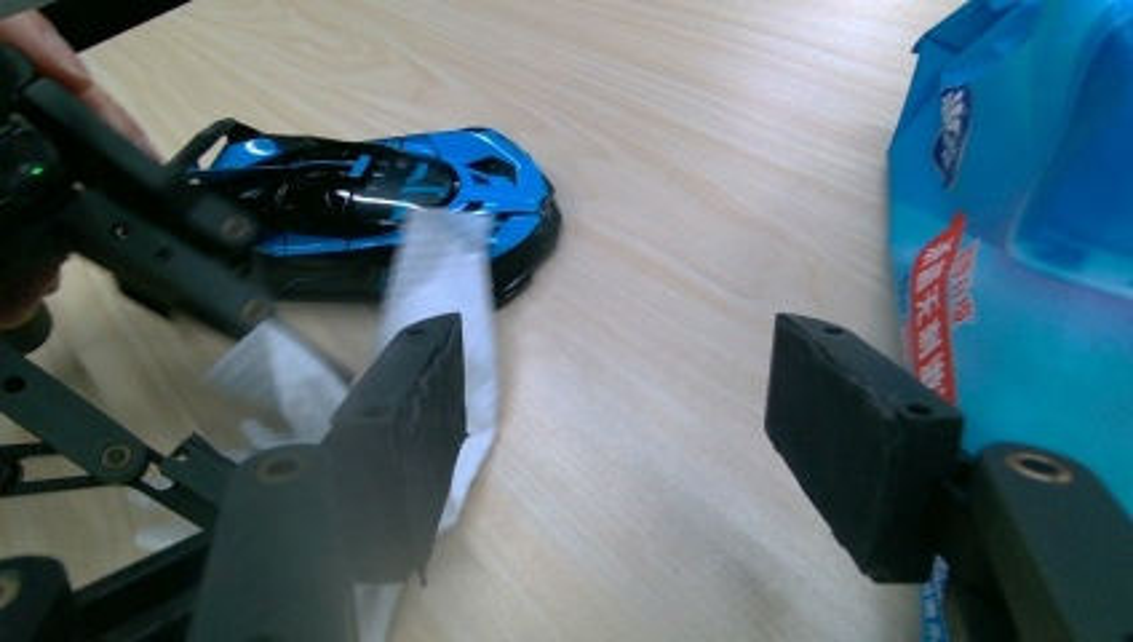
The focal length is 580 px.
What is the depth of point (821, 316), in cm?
17.2
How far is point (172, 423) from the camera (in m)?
0.187
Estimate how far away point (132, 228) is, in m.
0.136
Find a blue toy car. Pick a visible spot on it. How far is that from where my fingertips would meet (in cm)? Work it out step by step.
Where the fingertips would meet: at (611, 354), depth ≈ 11.2 cm
Blue toy car: at (327, 193), depth ≈ 19.7 cm
Ahead = object depth - fingertip depth = 19.7 - 11.2 = 8.5 cm
Right of the fingertips ≈ -9.0 cm
Down from the fingertips ≈ -4.9 cm
Straight-line distance = sqrt(ahead^2 + right^2 + down^2) = sqrt(8.5^2 + (-9.0)^2 + (-4.9)^2) = 13.3 cm
